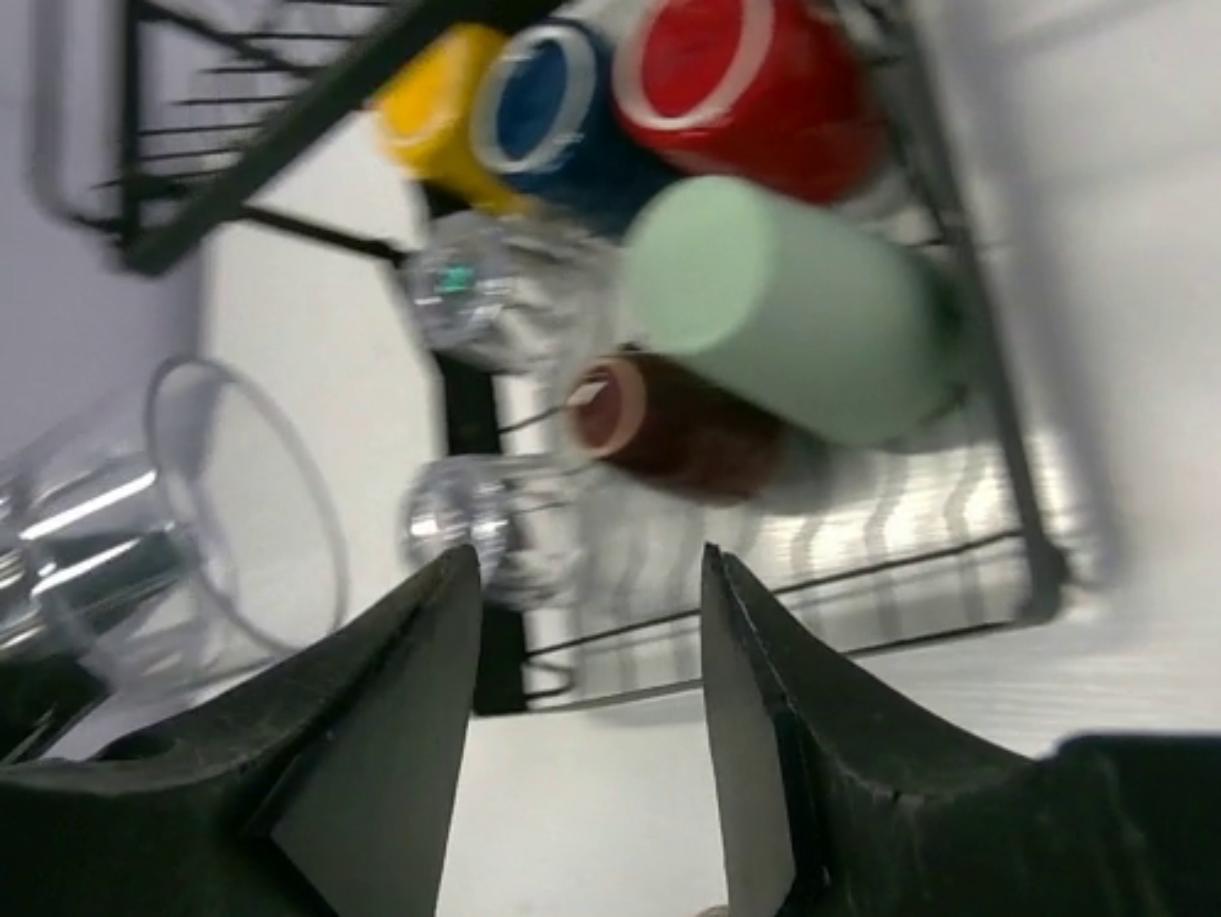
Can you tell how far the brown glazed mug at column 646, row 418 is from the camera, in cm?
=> approximately 38 cm
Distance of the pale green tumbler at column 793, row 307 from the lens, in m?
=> approximately 0.31 m
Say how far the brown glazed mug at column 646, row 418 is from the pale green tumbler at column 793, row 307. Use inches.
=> approximately 4 in
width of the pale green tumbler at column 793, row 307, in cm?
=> approximately 7 cm
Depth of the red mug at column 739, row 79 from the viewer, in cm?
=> approximately 37 cm
